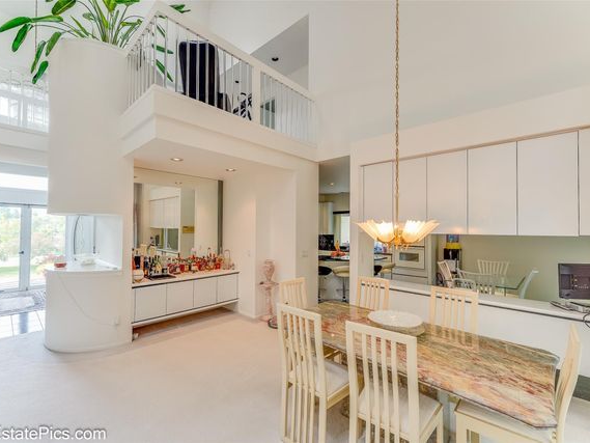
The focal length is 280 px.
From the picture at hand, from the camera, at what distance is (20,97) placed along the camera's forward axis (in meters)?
4.50

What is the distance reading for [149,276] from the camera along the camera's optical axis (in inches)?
163

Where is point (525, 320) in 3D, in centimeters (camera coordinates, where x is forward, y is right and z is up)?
(287, 226, -97)

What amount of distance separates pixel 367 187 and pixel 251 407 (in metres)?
2.99

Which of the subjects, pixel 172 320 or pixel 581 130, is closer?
pixel 581 130

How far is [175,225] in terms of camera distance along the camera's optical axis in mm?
5079

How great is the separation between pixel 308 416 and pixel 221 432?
677 millimetres

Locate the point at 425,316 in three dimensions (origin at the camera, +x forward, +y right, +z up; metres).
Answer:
(3.47, 1.58, -1.16)

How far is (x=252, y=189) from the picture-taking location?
4831mm

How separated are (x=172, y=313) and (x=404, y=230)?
3509 millimetres

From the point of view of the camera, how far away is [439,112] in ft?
13.0

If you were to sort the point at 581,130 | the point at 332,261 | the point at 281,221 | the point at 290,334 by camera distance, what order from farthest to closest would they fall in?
the point at 332,261
the point at 281,221
the point at 581,130
the point at 290,334

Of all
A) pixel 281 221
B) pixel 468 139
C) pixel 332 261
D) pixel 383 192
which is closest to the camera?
pixel 468 139

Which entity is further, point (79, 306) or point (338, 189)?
point (338, 189)

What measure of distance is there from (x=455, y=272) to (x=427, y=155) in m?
2.35

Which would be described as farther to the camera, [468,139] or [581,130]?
[468,139]

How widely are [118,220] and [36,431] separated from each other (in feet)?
7.65

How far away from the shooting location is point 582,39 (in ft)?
10.1

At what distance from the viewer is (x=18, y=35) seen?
11.8ft

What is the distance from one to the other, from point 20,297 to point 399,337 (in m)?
7.71

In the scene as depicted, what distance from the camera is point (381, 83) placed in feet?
14.5

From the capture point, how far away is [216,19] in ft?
24.1

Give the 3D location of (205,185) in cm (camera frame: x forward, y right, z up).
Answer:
(528, -171, 69)
